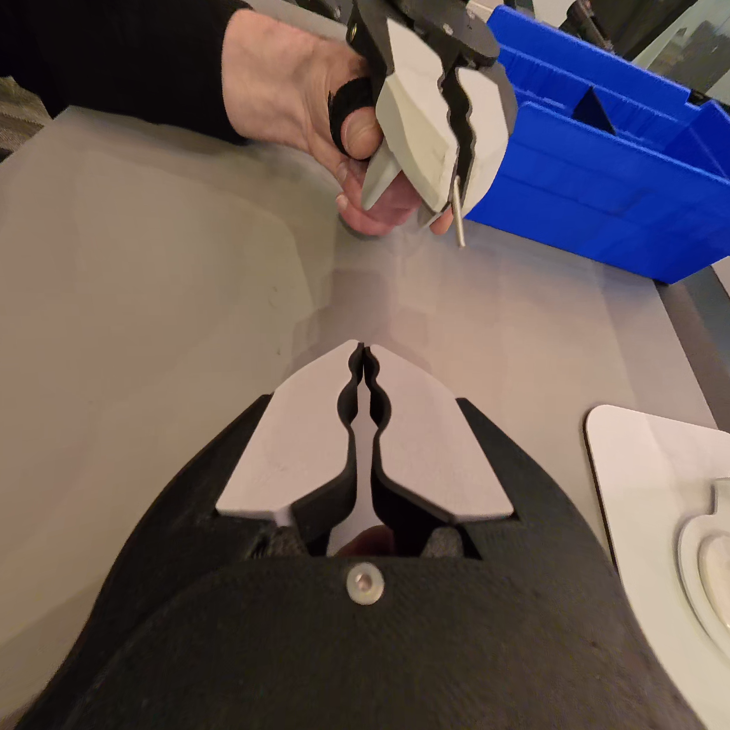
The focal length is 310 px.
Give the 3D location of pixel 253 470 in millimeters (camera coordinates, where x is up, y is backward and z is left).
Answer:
(-25, -73, 26)

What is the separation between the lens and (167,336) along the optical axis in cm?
18.4

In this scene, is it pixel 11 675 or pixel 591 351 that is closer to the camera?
pixel 11 675

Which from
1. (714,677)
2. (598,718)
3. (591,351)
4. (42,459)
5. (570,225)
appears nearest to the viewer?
(598,718)

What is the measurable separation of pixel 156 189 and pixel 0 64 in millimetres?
147

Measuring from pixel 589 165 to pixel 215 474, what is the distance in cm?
32.8

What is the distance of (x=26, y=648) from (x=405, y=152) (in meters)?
0.239

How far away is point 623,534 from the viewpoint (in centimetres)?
19.8

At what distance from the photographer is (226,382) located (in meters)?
0.181

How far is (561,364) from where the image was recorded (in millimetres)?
256

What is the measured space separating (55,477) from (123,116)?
0.921 ft

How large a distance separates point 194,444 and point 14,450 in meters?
0.074

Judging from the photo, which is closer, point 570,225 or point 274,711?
point 274,711

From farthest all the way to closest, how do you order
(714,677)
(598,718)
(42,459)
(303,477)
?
1. (714,677)
2. (42,459)
3. (303,477)
4. (598,718)

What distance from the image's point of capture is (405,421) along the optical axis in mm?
87

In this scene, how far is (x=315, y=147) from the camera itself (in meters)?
0.237

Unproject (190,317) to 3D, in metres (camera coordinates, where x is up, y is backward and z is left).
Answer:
(0.029, -0.193, 0.108)

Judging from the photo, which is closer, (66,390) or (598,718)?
(598,718)

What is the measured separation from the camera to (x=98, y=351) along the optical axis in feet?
0.561

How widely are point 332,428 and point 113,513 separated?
5.11 inches

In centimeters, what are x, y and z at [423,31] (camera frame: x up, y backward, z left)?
(15.8, -14.9, -2.7)

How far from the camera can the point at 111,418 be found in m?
0.158

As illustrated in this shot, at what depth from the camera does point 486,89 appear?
0.153m
